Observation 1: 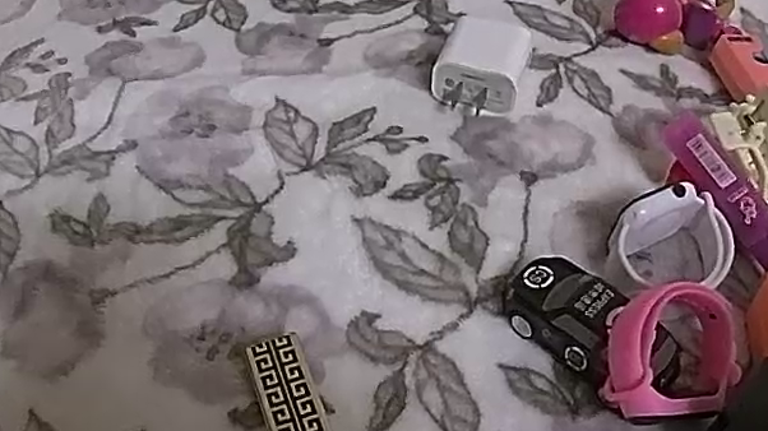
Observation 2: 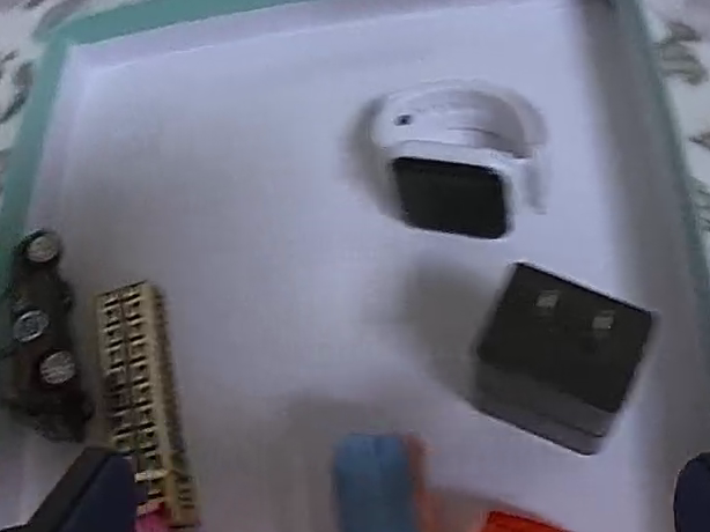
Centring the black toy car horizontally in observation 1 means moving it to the left.
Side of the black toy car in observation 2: left.
